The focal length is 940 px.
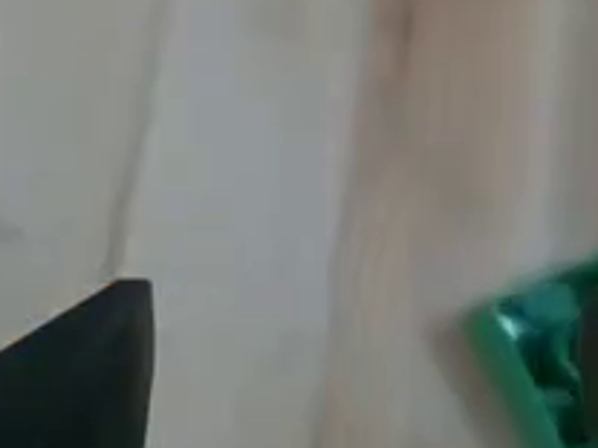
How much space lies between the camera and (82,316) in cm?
9.5

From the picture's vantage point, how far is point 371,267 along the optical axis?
199 millimetres

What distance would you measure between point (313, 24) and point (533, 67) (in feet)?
0.167

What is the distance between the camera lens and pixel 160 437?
0.188 meters

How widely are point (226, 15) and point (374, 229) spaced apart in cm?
5.8

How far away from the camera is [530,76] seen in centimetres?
21.1

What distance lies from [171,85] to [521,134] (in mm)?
78

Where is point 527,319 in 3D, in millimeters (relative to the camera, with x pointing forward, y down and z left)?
(186, 18, -45)

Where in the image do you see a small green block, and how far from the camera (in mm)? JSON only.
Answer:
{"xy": [556, 423], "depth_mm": 181}

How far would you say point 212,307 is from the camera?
0.637ft

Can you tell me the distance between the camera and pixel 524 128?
0.208m

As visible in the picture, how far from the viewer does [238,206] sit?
199 mm

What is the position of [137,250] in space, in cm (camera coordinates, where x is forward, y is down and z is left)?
(19.6, 0.5, 3.4)

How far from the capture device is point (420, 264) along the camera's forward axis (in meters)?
0.200

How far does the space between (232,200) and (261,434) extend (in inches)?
1.90
